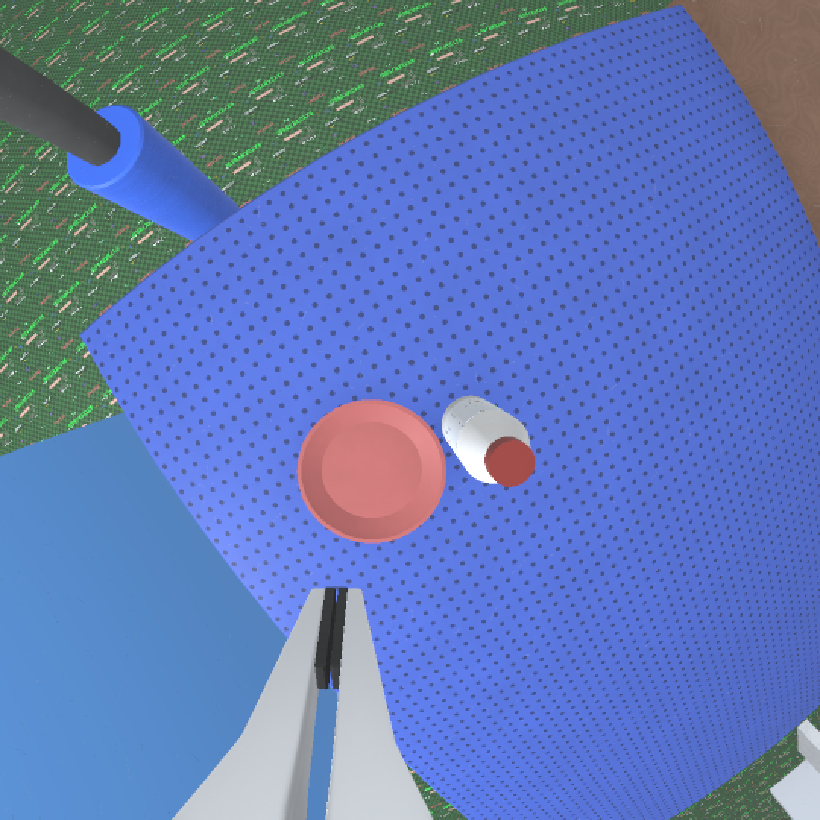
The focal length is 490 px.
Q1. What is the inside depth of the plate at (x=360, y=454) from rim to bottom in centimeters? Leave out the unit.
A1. 1.0

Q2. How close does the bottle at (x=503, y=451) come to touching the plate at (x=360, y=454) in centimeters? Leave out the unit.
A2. 0.6

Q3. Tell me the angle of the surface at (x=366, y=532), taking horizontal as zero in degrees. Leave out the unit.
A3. 30

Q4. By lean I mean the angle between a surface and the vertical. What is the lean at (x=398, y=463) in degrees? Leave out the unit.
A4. 90

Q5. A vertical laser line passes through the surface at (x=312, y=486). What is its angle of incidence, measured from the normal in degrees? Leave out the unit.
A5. 31

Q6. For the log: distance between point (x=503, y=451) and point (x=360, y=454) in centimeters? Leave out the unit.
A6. 16.9

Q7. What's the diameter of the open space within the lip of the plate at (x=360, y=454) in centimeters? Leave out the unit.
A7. 12.4

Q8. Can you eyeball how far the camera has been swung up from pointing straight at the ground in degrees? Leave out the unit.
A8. 10

